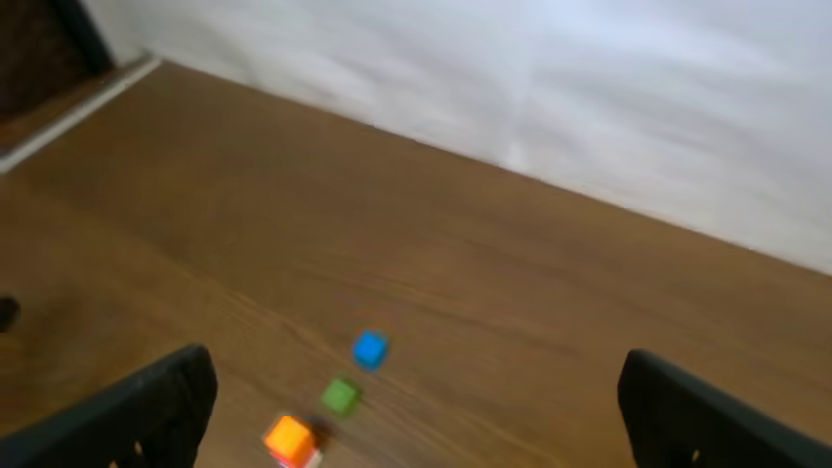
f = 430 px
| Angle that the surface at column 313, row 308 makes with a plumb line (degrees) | 90° |
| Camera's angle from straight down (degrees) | 40° |
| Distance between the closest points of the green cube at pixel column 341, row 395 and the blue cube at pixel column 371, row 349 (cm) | 2.0 cm |
